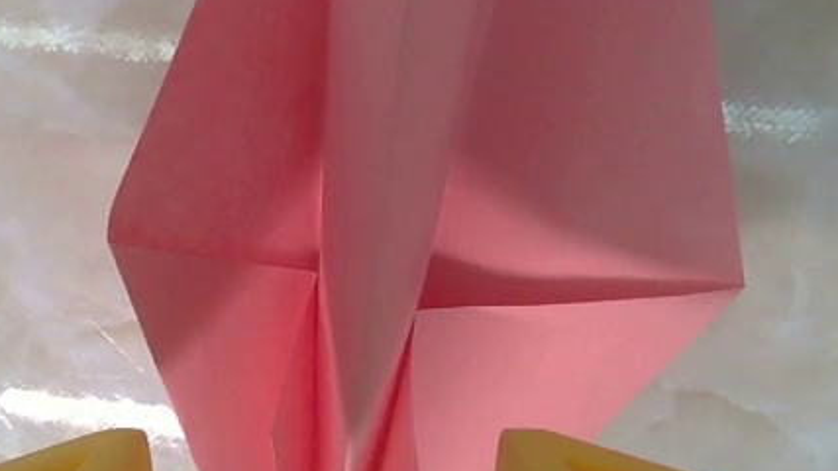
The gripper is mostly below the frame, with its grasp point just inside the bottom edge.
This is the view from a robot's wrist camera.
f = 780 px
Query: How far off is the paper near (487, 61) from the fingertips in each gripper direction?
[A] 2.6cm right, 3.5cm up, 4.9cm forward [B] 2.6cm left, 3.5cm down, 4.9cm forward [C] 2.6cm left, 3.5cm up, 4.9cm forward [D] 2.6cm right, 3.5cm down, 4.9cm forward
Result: A
